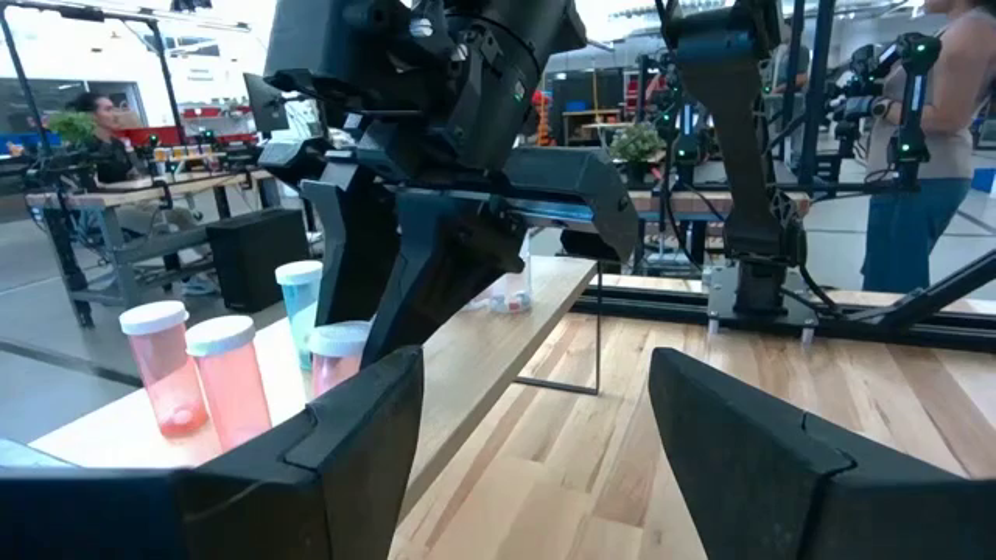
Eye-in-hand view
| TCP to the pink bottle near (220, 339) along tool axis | 3.5 inches |
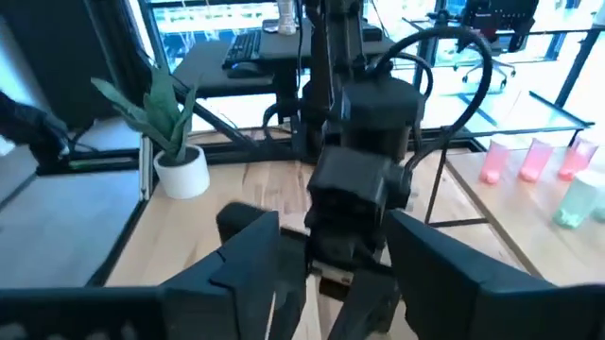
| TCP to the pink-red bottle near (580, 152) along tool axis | 10.3 inches |
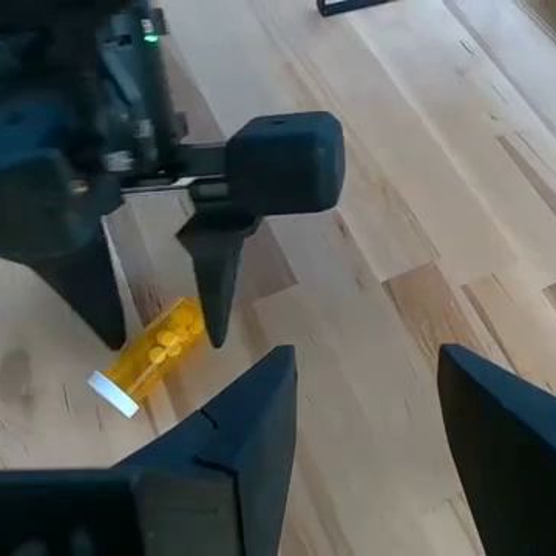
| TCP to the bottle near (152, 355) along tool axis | 4.8 inches |
